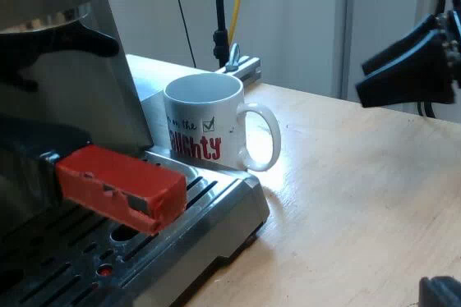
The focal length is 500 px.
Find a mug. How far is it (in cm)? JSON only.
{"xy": [209, 123], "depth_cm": 47.9}
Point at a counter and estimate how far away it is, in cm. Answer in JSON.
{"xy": [363, 246], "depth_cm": 44.0}
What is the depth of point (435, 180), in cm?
52.4
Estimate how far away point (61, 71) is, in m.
0.37
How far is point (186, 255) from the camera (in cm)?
37.0
